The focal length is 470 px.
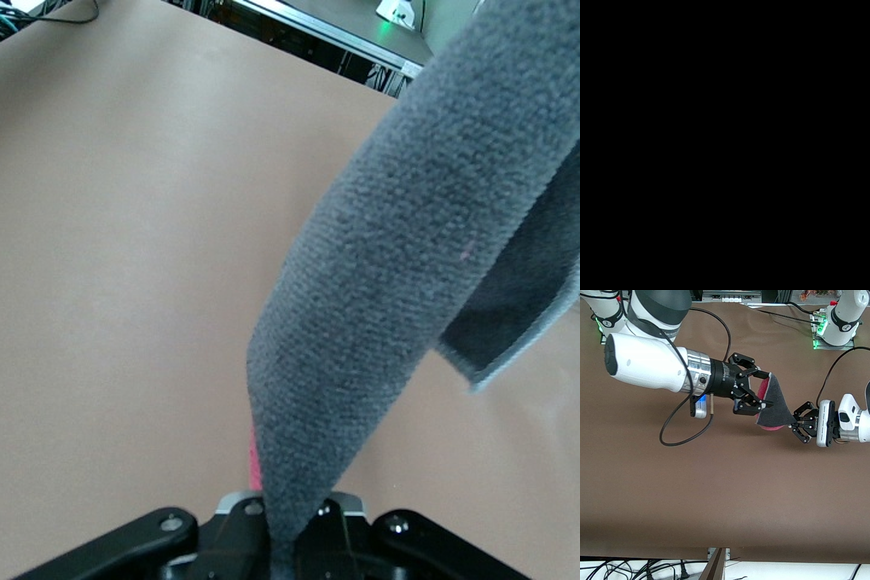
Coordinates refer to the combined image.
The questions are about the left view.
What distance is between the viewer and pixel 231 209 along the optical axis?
62.2 centimetres

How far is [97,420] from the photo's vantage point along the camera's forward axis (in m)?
0.373

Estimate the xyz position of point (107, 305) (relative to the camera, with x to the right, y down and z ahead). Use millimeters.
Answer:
(-172, 14, 456)

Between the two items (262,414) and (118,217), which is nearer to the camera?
(262,414)

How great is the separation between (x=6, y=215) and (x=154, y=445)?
292 mm

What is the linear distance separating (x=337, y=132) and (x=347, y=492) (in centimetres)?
70.2

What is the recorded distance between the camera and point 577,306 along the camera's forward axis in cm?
76.5

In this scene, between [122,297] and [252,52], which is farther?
[252,52]

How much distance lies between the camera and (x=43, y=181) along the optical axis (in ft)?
1.794

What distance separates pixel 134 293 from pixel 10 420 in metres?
0.162

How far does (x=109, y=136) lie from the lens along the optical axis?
25.41 inches

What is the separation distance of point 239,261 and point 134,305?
0.138m

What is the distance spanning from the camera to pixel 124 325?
0.446 metres

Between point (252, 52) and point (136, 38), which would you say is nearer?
point (136, 38)

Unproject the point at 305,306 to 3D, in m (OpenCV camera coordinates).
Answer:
(0.003, 0.003, 0.099)

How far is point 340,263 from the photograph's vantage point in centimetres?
9.4

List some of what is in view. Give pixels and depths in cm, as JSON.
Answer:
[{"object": "grey cloth", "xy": [445, 242], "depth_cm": 8.7}]

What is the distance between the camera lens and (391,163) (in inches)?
3.46
